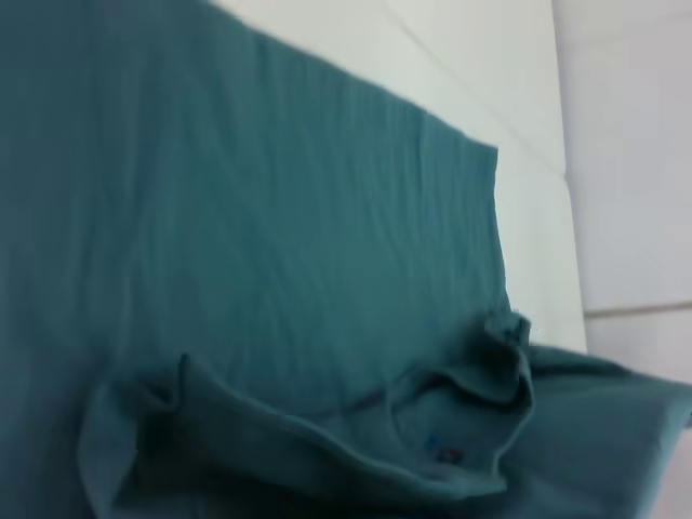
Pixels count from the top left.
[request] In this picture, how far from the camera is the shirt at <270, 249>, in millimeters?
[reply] It's about 353 mm away.
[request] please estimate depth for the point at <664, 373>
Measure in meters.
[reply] Roughly 0.838 m from the viewpoint.
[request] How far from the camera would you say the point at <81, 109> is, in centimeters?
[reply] Depth: 26.5 cm.
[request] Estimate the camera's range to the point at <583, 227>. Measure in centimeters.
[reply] Close to 91.6 cm.
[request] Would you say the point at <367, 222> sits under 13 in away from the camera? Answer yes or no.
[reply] No.
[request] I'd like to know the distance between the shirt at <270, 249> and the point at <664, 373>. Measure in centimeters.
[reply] roughly 67.6 cm
